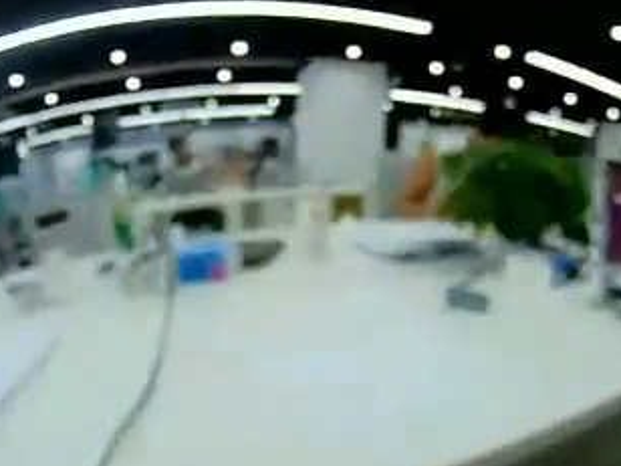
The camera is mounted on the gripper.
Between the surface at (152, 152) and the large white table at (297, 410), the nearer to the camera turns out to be the large white table at (297, 410).
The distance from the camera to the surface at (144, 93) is 5.85 metres.
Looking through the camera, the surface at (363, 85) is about 5.62 metres away.
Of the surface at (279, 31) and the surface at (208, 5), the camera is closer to the surface at (208, 5).
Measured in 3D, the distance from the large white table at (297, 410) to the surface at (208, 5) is 4.32 metres.
